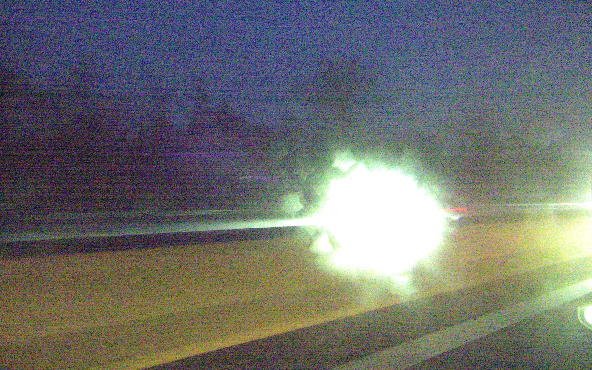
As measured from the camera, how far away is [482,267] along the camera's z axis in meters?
5.17

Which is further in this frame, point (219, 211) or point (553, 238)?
point (219, 211)

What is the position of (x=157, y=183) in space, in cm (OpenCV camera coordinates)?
(-2675, -62, 5758)

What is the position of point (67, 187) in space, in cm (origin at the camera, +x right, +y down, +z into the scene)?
(-3441, 10, 4516)

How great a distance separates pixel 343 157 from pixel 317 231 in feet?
134

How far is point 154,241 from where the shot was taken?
12.4ft

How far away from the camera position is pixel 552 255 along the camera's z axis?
6.49 m

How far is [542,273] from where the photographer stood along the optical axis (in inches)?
225

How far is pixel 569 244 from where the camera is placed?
7.22m

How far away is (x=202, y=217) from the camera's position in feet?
70.5

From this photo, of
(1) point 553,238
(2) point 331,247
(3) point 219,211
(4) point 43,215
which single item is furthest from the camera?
(3) point 219,211

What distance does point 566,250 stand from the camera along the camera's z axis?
22.8ft

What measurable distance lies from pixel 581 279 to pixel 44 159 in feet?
245

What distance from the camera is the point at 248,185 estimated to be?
6065 cm

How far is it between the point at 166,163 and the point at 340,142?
34101mm

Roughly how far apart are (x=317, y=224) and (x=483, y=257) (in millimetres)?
2946

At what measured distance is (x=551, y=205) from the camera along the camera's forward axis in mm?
11417

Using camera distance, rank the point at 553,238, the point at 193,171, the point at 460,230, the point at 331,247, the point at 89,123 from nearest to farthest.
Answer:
the point at 331,247
the point at 460,230
the point at 553,238
the point at 193,171
the point at 89,123

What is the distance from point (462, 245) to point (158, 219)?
18.8 m

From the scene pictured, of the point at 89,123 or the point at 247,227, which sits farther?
the point at 89,123

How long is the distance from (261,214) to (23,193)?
18179mm

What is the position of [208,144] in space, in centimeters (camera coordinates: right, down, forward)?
(-1548, -711, 5265)

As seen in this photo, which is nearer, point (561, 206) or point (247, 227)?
point (247, 227)
